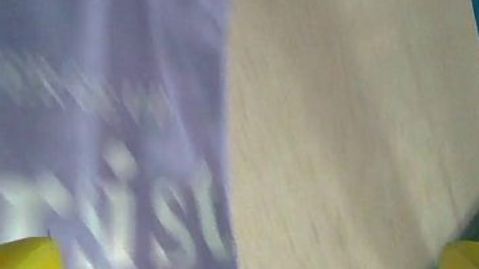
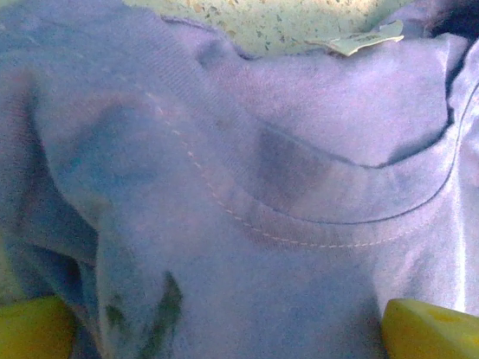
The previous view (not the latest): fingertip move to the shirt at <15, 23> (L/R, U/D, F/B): Left by 0.08 m, up by 0.01 m, forward by 0.09 m.
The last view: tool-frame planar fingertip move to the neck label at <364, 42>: Right by 0.05 m, up by 0.07 m.
